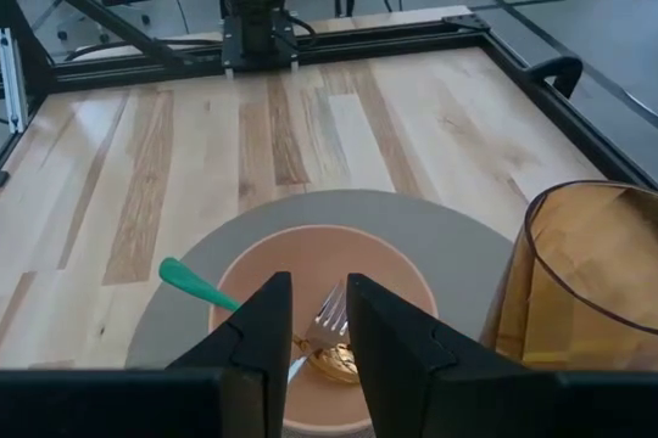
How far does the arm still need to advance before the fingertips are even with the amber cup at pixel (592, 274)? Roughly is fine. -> 10 centimetres
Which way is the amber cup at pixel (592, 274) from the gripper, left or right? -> right
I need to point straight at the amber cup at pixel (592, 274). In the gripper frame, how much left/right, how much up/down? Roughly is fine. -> right 16 centimetres; down 5 centimetres
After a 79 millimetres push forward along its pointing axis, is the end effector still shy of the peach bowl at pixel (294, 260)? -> yep
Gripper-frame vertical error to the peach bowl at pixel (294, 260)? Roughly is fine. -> down 8 centimetres
